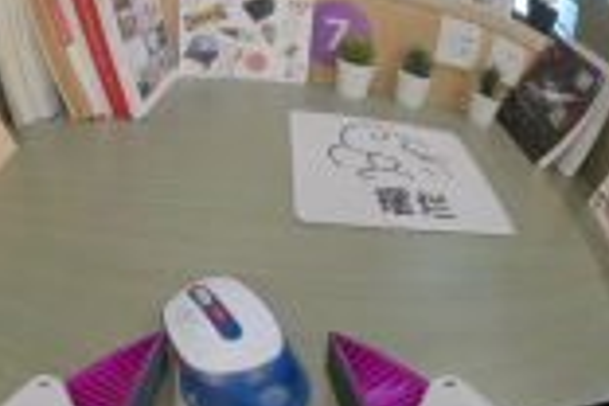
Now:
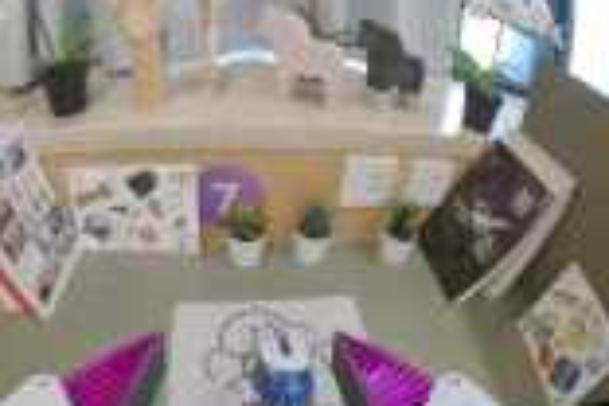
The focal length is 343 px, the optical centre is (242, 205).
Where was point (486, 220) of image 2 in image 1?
[556, 95]
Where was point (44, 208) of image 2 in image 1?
[154, 20]
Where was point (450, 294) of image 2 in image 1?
[533, 157]
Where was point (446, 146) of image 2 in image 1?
[519, 31]
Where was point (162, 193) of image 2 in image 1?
[277, 18]
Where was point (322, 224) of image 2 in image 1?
[425, 64]
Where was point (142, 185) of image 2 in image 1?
[259, 9]
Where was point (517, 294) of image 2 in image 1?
[583, 183]
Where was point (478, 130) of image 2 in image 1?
[541, 32]
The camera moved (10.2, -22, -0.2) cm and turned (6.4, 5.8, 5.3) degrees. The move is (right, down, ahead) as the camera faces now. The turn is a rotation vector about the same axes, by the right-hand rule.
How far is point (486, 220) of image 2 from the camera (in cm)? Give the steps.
Same point in image 1: (556, 95)
Lens distortion: too large to triangulate
Depth ≈ 44.5 cm
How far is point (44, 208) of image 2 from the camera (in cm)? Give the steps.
Same point in image 1: (154, 20)
Lens distortion: too large to triangulate
Depth ≈ 46.6 cm
